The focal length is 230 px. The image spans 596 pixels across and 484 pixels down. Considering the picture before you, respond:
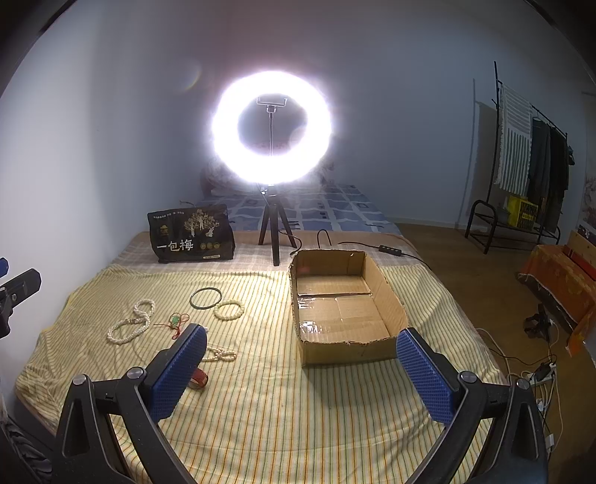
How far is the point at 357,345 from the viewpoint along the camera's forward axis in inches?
11.06

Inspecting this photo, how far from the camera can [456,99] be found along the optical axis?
130.4 centimetres

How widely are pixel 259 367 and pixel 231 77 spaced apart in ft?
6.155

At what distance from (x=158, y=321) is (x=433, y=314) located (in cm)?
55.4

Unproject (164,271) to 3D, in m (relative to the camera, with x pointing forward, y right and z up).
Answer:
(0.532, -0.357, -0.035)

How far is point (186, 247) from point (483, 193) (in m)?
2.518

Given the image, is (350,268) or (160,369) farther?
(350,268)

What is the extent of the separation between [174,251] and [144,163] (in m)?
0.464

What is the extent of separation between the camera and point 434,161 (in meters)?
1.631

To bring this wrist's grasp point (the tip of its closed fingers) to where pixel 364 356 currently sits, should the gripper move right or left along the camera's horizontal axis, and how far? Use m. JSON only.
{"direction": "right", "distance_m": 0.093}

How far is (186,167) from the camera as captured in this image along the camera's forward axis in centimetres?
104.4

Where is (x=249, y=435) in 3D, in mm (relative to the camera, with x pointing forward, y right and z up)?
(216, -63, -219)

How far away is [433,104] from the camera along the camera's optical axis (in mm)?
1375

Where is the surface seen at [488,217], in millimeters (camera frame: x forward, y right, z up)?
(1466, 1635, 353)

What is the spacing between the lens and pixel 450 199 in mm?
1781

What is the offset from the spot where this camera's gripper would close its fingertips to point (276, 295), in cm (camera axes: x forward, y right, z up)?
(34.1, -5.0, -3.9)

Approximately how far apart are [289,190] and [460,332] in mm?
1173

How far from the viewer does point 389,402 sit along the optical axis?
10.03 inches

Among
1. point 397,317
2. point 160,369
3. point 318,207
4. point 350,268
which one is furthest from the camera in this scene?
point 318,207

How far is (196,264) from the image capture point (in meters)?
0.572

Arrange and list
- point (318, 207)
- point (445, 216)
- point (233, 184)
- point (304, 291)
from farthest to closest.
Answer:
1. point (445, 216)
2. point (233, 184)
3. point (318, 207)
4. point (304, 291)

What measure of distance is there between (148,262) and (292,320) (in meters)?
0.476

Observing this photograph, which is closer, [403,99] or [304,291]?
[304,291]

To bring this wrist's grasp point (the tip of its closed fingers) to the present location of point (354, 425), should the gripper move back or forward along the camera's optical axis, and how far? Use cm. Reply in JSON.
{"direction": "forward", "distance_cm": 10.1}

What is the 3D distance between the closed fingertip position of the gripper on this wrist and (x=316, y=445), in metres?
0.205

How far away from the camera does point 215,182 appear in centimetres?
125.0

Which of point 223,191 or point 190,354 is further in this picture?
point 223,191
